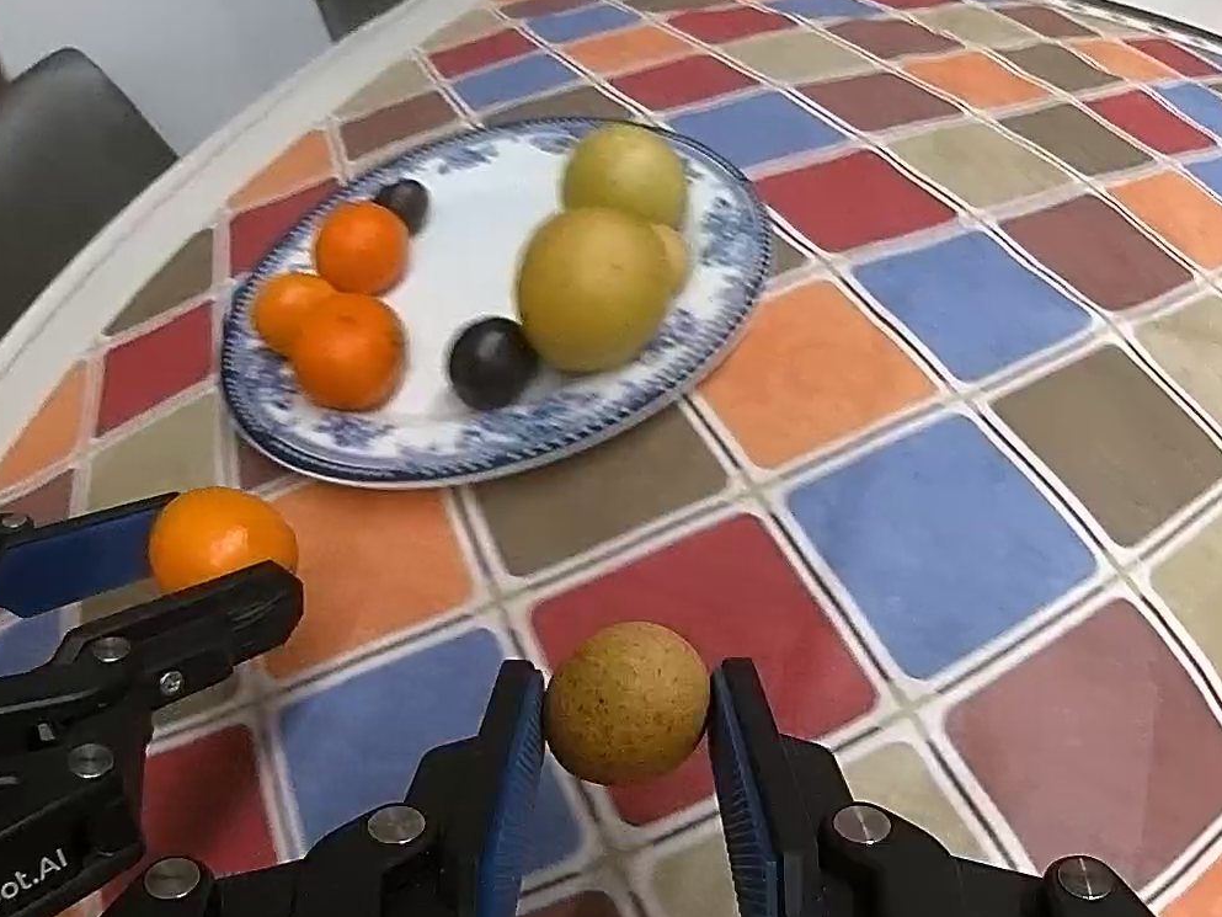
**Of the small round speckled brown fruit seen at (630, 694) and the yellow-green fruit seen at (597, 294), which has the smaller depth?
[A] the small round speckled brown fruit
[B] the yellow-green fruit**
[A] the small round speckled brown fruit

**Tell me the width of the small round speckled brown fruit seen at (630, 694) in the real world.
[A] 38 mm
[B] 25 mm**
[B] 25 mm

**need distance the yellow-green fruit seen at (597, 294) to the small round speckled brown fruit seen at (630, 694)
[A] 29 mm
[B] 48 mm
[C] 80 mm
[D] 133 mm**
[D] 133 mm

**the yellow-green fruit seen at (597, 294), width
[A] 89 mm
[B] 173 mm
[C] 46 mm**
[C] 46 mm

